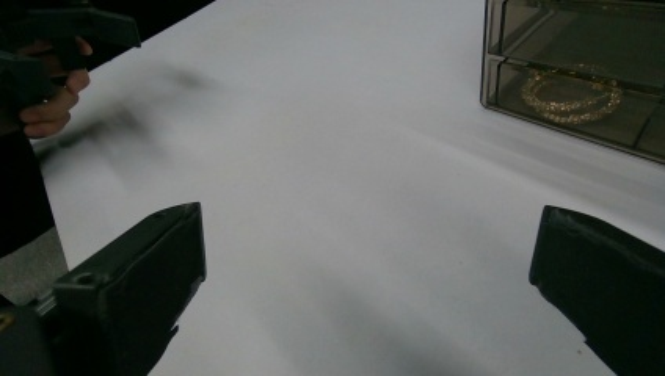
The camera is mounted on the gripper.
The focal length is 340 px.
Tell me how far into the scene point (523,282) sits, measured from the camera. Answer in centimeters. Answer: It's roughly 14.4 cm from the lens.
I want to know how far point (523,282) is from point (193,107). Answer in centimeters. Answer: Straight line: 31.0 cm.
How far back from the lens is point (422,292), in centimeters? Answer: Estimated at 15.4 cm.
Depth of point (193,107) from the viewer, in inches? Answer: Estimated at 13.0 in.
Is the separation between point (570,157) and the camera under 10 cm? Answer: No
